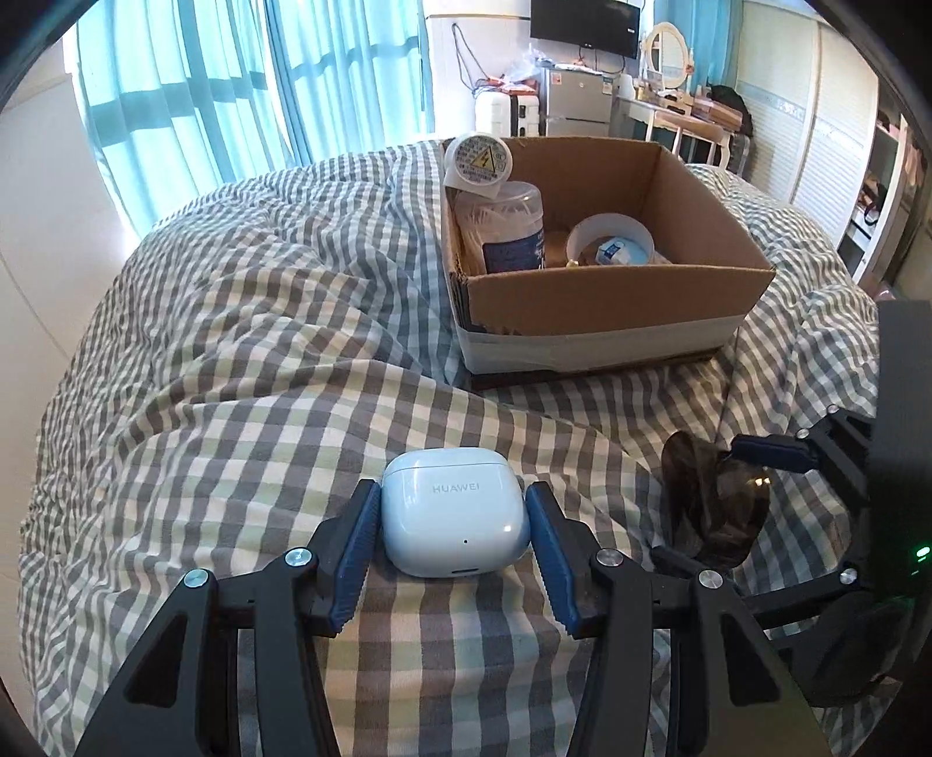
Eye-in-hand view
What translation vector, in cm, points from the camera to the white round plug adapter? Axes: x right, y up, z backward. Answer: (1.5, 14.3, -18.0)
